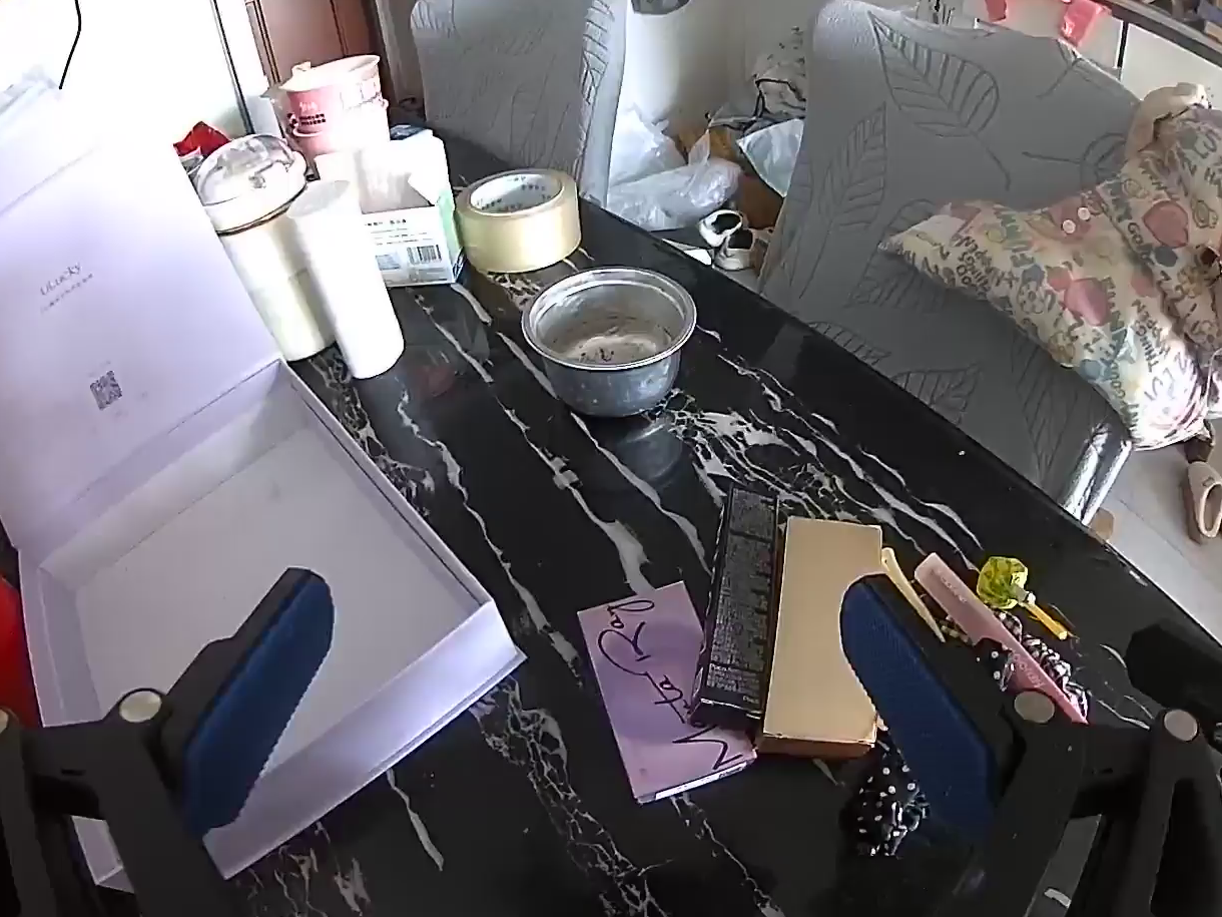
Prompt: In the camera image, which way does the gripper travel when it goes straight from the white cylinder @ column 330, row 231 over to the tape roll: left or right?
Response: right

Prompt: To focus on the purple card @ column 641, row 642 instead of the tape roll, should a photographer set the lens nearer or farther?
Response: nearer

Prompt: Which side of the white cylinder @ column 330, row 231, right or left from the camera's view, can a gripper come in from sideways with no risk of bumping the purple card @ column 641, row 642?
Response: left

